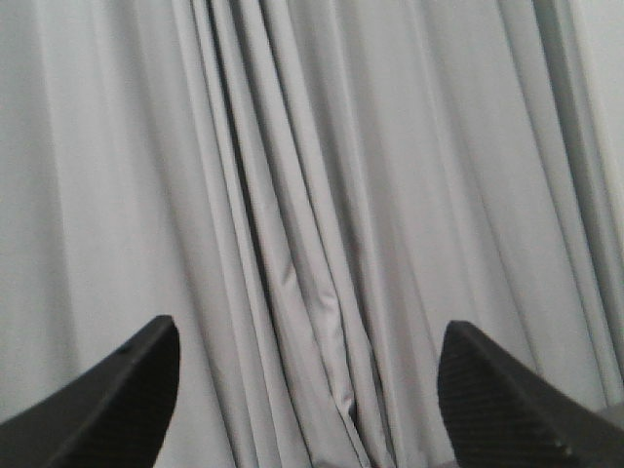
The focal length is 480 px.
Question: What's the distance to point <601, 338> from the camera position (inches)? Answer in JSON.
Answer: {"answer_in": 34.1}

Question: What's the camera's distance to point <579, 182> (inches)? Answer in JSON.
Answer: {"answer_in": 35.7}

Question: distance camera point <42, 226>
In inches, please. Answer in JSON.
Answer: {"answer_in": 27.1}

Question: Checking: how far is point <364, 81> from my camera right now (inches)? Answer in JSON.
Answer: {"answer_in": 31.7}

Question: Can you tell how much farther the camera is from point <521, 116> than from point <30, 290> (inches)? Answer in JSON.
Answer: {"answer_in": 7.7}

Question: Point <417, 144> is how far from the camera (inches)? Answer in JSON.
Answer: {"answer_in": 32.8}

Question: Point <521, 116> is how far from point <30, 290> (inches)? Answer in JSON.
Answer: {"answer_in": 32.4}

